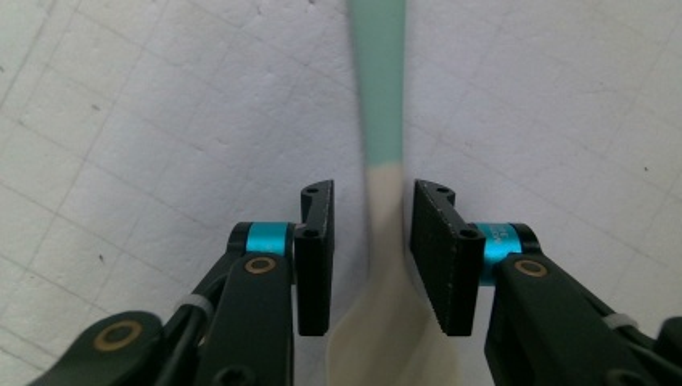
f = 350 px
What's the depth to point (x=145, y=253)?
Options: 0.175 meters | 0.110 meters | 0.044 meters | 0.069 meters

0.110 meters

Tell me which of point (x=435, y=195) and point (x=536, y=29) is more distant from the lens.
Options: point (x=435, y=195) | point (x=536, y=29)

point (x=536, y=29)

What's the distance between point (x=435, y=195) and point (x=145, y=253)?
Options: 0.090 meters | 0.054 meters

0.090 meters

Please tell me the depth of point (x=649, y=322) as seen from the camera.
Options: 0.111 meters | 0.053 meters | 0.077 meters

0.111 meters

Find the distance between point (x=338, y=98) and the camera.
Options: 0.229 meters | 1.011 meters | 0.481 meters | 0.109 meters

0.109 meters

